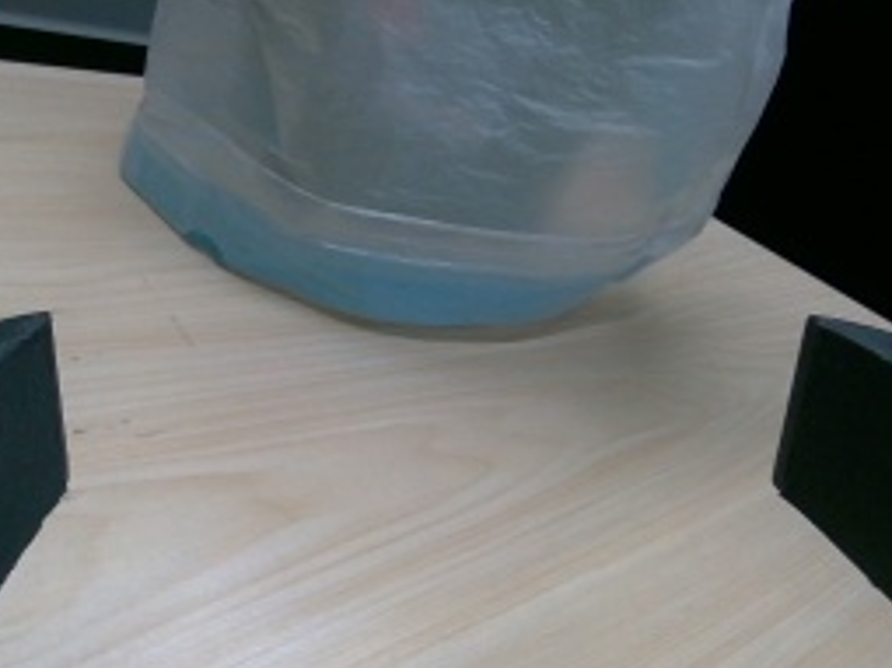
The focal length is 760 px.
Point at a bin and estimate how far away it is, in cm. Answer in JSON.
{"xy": [452, 99], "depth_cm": 28.1}
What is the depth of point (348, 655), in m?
0.186
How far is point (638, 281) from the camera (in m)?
0.464
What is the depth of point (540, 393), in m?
0.319
